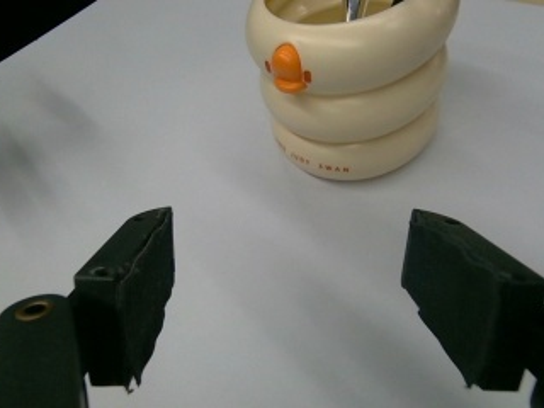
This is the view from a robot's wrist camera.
Input: Which of the spot at pixel x=257, y=318 or the spot at pixel x=492, y=266 is the shorter distance from the camera?
Output: spot at pixel x=492, y=266
Input: Camera distance of the holder at x=352, y=84 (m)? Leave out the unit.
Output: 0.165
Input: Find the distance between the spot at pixel x=257, y=318 and the holder at x=352, y=84. Measure in m. Leave out the unit.
Output: 0.122
Input: Determine the distance from the spot at pixel x=492, y=266 to the spot at pixel x=31, y=252. Measure in m. Leave out the unit.
Output: 0.281
Input: In terms of distance from the camera, does the spot at pixel x=208, y=334 exceed the spot at pixel x=221, y=133? Yes or no?
Output: No
